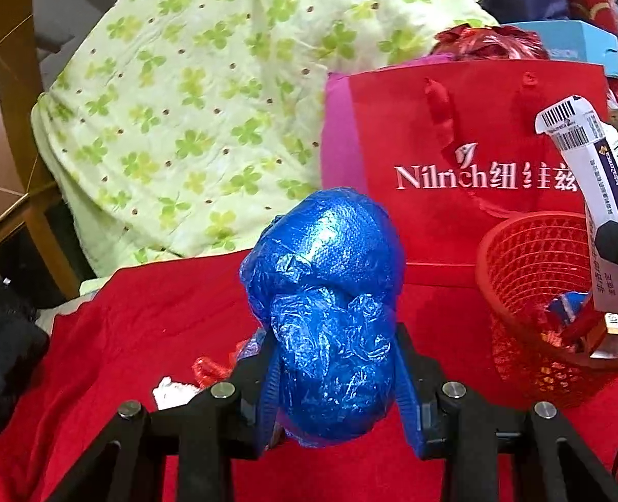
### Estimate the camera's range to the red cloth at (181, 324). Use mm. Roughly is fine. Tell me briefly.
Depth: 603 millimetres.

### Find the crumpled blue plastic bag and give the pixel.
(329, 309)

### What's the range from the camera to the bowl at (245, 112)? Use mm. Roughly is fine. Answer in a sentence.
There isn't a bowl in this view.

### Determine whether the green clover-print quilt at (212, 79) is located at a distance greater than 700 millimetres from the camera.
yes

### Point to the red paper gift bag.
(463, 145)

